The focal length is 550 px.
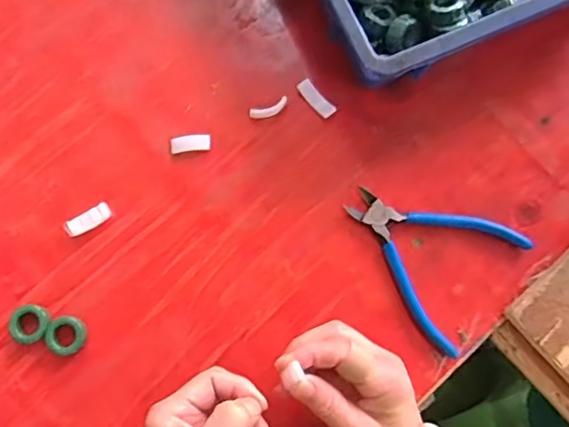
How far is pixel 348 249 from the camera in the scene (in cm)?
46.7

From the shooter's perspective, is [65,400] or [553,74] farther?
[553,74]

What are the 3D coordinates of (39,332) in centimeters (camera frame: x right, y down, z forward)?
(-19.8, 9.6, 43.6)

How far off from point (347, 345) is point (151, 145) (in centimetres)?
24.3

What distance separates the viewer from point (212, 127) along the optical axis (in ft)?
1.581

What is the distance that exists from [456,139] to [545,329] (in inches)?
6.86

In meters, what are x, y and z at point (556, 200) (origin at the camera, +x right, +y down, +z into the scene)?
(0.234, -0.012, 0.483)

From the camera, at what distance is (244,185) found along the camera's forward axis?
1.561ft

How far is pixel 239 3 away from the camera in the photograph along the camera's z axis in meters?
0.508

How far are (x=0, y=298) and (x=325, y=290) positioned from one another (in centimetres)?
27.3

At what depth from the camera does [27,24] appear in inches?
19.73

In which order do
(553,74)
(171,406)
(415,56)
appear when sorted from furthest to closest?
(553,74) → (415,56) → (171,406)

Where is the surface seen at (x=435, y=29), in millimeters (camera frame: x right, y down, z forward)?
(124, -152, 458)

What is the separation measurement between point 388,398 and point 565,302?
18.5cm

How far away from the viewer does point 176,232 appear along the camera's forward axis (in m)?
0.467

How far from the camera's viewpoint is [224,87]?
491 mm

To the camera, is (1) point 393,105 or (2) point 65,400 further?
(1) point 393,105

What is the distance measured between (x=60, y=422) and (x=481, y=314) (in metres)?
0.354

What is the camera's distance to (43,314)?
441 millimetres

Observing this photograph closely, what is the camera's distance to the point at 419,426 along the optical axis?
38.2 centimetres

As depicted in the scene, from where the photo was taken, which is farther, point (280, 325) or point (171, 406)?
point (280, 325)

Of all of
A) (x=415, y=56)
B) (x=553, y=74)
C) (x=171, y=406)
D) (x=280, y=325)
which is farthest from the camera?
(x=553, y=74)

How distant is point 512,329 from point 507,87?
0.217 m
